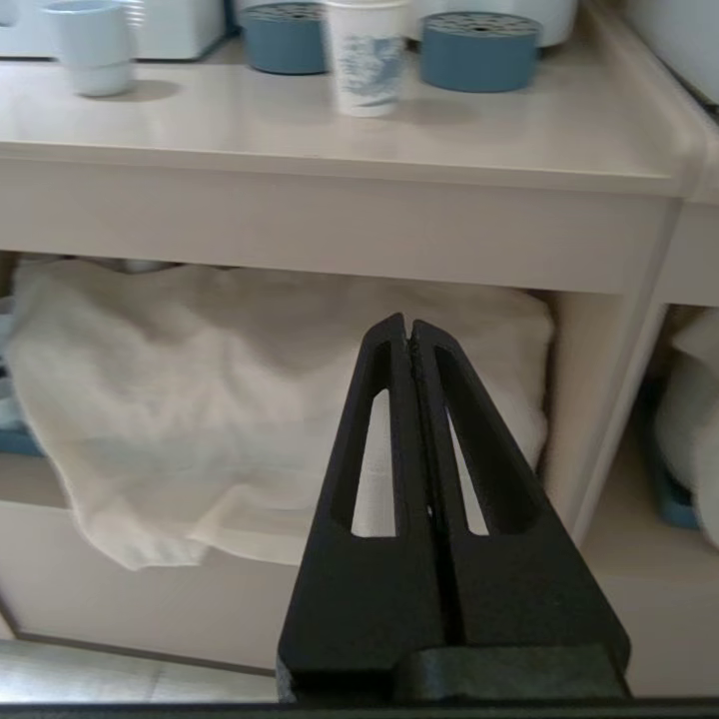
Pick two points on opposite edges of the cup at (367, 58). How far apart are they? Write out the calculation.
Physical span ≈ 6.5 cm
Edges: (328, 58), (404, 58)
Span in the image = 404 - 328 = 76 px
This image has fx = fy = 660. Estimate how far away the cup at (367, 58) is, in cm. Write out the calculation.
Distance from the camera = focal length × physical span / span in the image = 660 × 6.5 / 76 = 56.4 cm
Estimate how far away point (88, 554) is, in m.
0.914
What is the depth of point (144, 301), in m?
0.876
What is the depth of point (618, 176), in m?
0.478
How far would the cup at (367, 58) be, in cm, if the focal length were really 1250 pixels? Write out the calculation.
Distance from the camera = focal length × physical span / span in the image = 1250 × 6.5 / 76 = 106.9 cm
